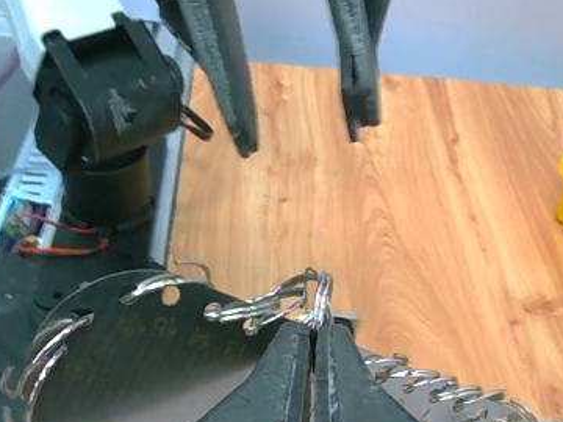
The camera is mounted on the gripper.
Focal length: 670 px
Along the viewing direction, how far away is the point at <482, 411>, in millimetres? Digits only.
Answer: 174
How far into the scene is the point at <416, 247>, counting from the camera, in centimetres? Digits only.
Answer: 54
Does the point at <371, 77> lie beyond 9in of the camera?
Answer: No
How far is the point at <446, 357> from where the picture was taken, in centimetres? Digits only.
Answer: 46
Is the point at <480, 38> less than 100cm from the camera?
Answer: Yes
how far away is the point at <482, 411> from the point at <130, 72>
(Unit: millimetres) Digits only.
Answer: 318
